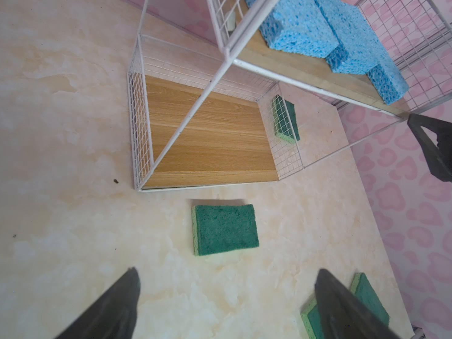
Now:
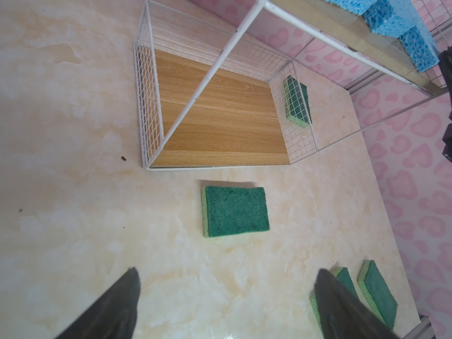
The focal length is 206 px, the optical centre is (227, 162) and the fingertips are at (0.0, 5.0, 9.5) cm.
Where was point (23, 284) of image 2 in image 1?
[15, 308]
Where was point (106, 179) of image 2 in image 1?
[99, 202]
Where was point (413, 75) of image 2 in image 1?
[381, 105]
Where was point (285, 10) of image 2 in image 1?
[251, 63]
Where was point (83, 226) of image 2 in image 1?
[75, 249]
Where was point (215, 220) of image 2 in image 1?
[205, 238]
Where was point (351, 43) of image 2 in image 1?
[316, 84]
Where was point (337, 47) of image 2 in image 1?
[303, 87]
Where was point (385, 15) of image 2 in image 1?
[342, 58]
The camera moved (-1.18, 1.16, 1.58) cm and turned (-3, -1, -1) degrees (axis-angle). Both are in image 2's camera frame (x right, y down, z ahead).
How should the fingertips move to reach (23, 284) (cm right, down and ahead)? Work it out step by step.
Same point in image 1: (15, 308)
Lens distortion: small
Without the rotation = (15, 308) rotated by (3, 1, 1) degrees = (27, 287)
Parallax in x = 27 - 23 = 4 px, too small to triangulate
Depth by eye ~ 19.1 cm
Right of the camera ~ -19.1 cm
Down from the camera ~ 10.6 cm
From the fingertips = (right, down, depth) - fingertips = (-19.1, 10.6, 19.1) - (0.0, 5.0, 9.5) = (-19.1, 5.6, 9.6) cm
Between the fingers? no
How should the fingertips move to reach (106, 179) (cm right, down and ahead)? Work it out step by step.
Same point in image 1: (99, 202)
Lens distortion: small
Without the rotation = (99, 202) rotated by (3, 1, 1) degrees = (104, 188)
Parallax in y = 188 - 179 = 9 px, too small to triangulate
Depth by eye ~ 25.4 cm
Right of the camera = (x - centre x) * depth / focal length = (106 - 227) * 25.4 / 206 = -14.9 cm
Down from the camera = (y - centre y) * depth / focal length = (179 - 162) * 25.4 / 206 = 2.1 cm
From the fingertips = (right, down, depth) - fingertips = (-14.9, 2.1, 25.4) - (0.0, 5.0, 9.5) = (-14.9, -2.9, 15.9) cm
Between the fingers? no
